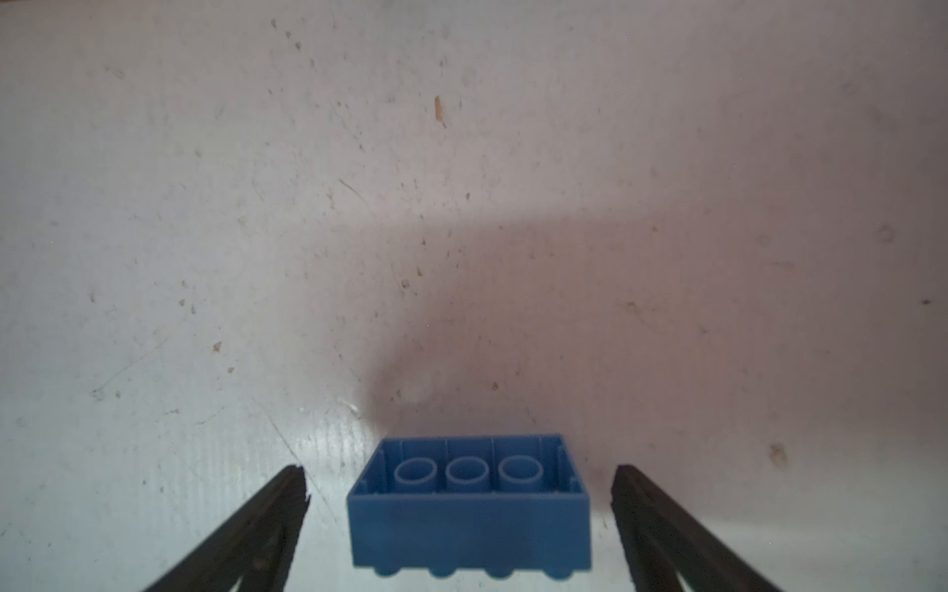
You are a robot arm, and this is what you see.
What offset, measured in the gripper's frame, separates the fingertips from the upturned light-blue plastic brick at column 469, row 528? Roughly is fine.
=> 0 centimetres right, 0 centimetres down, 1 centimetre back
